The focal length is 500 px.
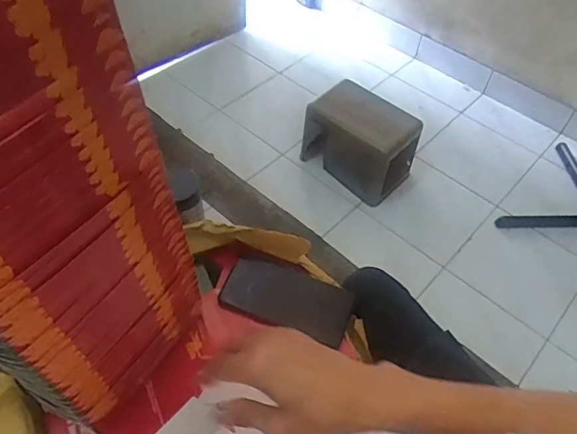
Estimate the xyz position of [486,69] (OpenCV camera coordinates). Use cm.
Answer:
(71.7, -53.4, 180.6)

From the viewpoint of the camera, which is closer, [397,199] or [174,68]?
[397,199]

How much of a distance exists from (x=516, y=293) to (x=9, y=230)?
1.28m

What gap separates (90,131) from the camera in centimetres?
33.8

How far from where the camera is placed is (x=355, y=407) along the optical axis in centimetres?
35.9

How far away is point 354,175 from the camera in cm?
143.8

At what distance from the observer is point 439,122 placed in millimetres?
1792

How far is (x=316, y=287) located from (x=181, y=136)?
1.07 m

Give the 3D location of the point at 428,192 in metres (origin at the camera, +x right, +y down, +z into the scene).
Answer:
(0.419, -0.073, 1.493)

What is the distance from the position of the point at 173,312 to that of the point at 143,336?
0.04 m

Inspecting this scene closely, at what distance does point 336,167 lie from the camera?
1.48 m

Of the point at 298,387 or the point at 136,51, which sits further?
the point at 136,51

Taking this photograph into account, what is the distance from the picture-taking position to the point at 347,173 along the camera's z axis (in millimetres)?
1446

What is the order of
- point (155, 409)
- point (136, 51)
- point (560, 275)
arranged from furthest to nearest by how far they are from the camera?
point (136, 51) → point (560, 275) → point (155, 409)

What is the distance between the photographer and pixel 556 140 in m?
1.67

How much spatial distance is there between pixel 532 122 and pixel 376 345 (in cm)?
140.1

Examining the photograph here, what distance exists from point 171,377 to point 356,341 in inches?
9.00

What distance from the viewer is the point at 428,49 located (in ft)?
6.29

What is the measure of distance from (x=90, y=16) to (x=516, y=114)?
173.0cm

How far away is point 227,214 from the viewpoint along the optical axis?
55.98 inches

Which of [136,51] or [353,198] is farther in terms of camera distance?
[136,51]

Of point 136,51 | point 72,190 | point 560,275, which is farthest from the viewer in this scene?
point 136,51

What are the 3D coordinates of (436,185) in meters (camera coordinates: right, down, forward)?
(0.450, -0.096, 1.517)
